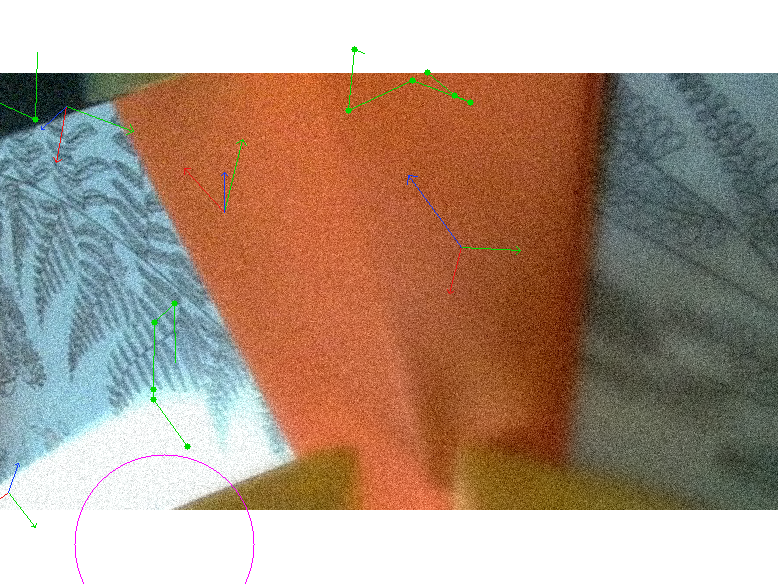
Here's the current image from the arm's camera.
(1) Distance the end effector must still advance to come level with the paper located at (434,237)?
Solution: 0.7cm
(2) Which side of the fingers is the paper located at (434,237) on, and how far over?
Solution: 0.3cm to the right
